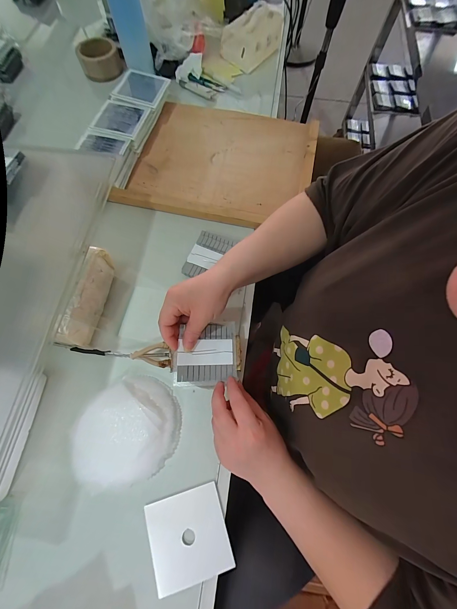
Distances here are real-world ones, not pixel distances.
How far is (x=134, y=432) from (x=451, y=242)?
39.4cm

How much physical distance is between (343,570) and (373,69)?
2.075m

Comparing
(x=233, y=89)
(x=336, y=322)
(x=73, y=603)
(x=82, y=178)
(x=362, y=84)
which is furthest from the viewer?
(x=362, y=84)

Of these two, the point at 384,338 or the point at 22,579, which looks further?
the point at 22,579

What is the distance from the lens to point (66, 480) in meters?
0.354

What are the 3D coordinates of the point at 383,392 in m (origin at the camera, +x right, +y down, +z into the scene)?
(0.134, 0.076, 0.222)

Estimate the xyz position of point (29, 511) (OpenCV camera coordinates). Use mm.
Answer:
(-263, 273, 338)

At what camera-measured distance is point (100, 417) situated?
13.72 inches

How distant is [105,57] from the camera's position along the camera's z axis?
64.3 centimetres

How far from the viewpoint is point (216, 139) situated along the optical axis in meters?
0.569

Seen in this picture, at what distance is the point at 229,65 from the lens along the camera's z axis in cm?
67.9

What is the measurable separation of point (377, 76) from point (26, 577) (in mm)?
2239

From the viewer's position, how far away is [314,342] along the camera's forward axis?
28.7 centimetres

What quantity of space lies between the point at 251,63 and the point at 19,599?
43.34 inches

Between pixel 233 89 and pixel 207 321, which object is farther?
pixel 233 89

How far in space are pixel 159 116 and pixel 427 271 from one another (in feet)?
2.095

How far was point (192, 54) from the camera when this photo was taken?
0.652 meters

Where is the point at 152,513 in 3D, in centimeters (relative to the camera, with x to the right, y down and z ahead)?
(-10.1, 27.6, 33.8)

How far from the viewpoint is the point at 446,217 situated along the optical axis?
0.197 metres

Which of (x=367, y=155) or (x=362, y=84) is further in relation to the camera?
(x=362, y=84)

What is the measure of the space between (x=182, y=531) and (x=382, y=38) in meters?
2.338

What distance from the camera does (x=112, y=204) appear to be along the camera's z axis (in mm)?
512

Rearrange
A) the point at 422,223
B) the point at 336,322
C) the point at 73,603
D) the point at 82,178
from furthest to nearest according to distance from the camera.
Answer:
1. the point at 82,178
2. the point at 73,603
3. the point at 336,322
4. the point at 422,223
